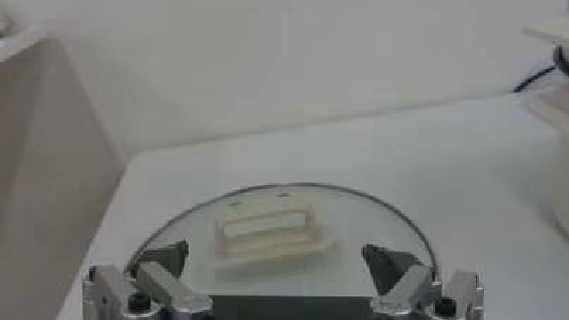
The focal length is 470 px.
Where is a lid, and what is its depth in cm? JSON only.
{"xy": [277, 240], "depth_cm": 40.3}
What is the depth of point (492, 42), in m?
0.656
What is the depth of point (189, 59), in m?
0.659
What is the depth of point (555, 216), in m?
0.424
